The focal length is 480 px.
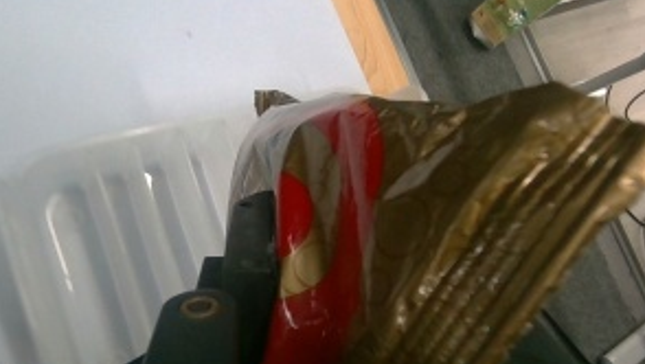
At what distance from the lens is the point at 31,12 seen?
289mm

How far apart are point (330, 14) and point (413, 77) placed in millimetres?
973

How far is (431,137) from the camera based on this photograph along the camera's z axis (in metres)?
0.069

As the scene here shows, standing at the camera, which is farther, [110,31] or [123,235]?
[110,31]

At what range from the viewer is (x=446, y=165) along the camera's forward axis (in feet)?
0.210

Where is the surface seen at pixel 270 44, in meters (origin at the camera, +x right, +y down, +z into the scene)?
(-0.040, -0.104, 0.366)

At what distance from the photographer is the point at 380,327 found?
0.061 meters

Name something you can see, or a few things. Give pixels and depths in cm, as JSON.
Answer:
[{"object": "translucent white plastic bin", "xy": [108, 246], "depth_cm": 27.5}]

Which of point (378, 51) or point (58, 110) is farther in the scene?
point (378, 51)

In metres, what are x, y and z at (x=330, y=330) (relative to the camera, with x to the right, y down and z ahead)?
(0.001, 0.023, 0.072)

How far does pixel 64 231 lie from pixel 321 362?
9.73 inches

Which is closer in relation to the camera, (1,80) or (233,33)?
(1,80)

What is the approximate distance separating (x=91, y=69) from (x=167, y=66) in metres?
0.050

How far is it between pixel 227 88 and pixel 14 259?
6.93 inches

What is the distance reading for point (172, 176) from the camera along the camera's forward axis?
30.5 centimetres

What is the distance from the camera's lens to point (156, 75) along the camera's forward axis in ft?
1.041

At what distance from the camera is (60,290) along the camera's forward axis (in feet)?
0.845

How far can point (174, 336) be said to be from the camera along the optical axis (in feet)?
0.215
